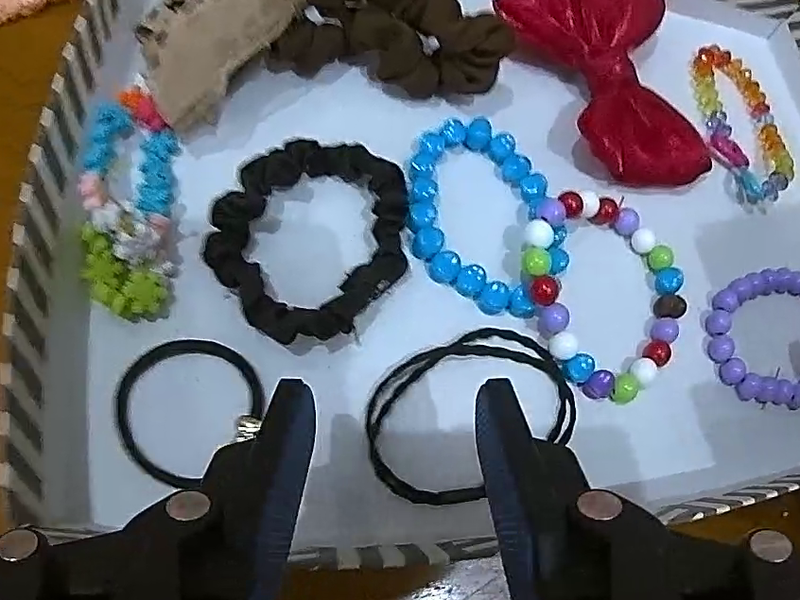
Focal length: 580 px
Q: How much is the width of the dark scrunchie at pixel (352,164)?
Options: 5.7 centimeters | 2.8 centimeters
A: 5.7 centimeters
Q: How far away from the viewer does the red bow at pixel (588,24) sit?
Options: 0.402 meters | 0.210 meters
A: 0.210 meters
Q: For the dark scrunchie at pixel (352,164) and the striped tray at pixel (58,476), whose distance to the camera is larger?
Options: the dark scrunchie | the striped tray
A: the dark scrunchie
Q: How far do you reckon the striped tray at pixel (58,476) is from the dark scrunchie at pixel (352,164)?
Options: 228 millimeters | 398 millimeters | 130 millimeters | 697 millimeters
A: 130 millimeters
